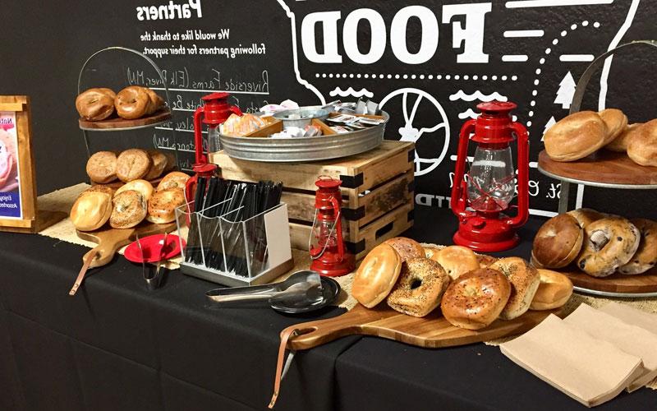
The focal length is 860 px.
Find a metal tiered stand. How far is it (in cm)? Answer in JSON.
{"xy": [121, 122], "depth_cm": 233.8}
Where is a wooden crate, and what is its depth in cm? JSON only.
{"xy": [359, 190], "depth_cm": 190.5}
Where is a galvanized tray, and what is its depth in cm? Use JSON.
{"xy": [305, 146], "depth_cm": 188.8}
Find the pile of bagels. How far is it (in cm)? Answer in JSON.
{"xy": [455, 283], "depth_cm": 164.3}
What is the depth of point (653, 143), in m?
1.67
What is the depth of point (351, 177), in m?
1.88
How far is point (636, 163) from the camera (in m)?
1.70
